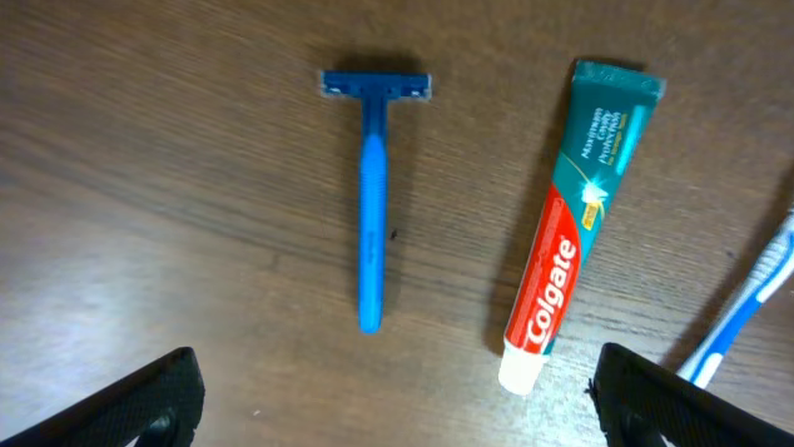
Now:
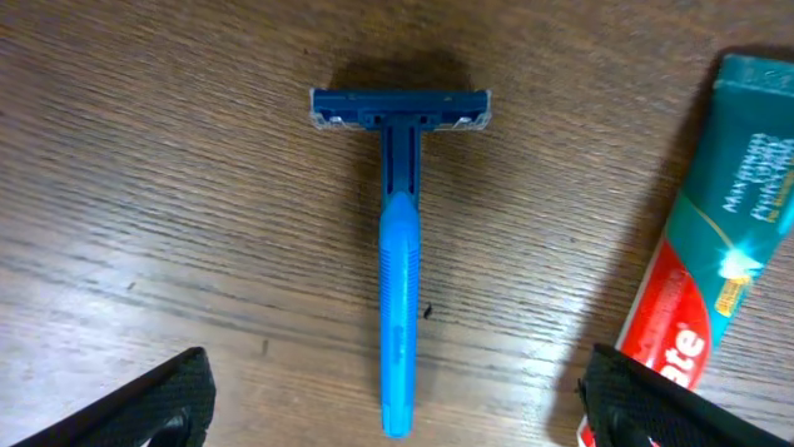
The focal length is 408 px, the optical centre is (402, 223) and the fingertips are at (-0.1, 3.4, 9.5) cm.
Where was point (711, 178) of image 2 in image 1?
[574, 137]
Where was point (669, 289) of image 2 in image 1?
[553, 213]
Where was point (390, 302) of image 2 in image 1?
[366, 213]
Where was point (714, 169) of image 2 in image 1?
[575, 132]
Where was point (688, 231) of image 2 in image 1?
[563, 173]
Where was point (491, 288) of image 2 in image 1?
[438, 218]
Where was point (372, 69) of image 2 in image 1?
[358, 62]
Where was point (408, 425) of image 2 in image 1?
[378, 320]
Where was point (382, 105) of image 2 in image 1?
[364, 80]
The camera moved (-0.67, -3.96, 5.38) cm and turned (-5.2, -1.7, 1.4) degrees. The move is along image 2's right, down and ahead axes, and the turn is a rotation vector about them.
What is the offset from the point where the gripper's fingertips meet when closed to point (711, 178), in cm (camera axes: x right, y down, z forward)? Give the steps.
Match in image 1: (574, 137)
Lens distortion: small
With the camera's turn undone = (574, 137) rotated by (5.2, 1.7, -1.4) degrees = (590, 91)
Shift in x = 590 - 711 = -121 px
Pixels from centre = 590 - 402 = 188 px
Depth = (focal length · move right - pixels from centre · move ahead) / shift = (408 · (-0.67) - 188 · 5.38) / (-121) = (-273.36 - 1011.44) / (-121) = -1284.8 / (-121) = 10.6 cm
Right of the camera ≈ 8.2 cm
Down from the camera ≈ -1.2 cm
From the fingertips = (right, down, depth) - fingertips = (8.2, -1.2, 10.6) - (-0.1, 3.4, 9.5) = (8.3, -4.6, 1.1) cm
Would closing now pinch that exact spot? no
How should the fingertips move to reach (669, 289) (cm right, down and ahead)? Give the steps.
Match in image 1: (553, 213)
Lens distortion: small
With the camera's turn undone = (553, 213) rotated by (5.2, 1.7, -1.4) degrees = (567, 172)
Shift in y = 172 - 289 = -117 px
Pixels from centre = 172 - 223 = -51 px
Depth = (focal length · move down - pixels from centre · move ahead) / shift = (408 · (-3.96) - (-51) · 5.38) / (-117) = (-1615.68 - (-274.38)) / (-117) = -1341.3 / (-117) = 11.5 cm
Right of the camera = (x - centre x) · depth / focal length = (669 - 402) · 11.5 / 408 = 7.5 cm
Down from the camera = (y - centre y) · depth / focal length = (289 - 223) · 11.5 / 408 = 1.9 cm
From the fingertips = (right, down, depth) - fingertips = (7.5, 1.9, 11.5) - (-0.1, 3.4, 9.5) = (7.6, -1.5, 2.0) cm
Would closing now pinch that exact spot? no
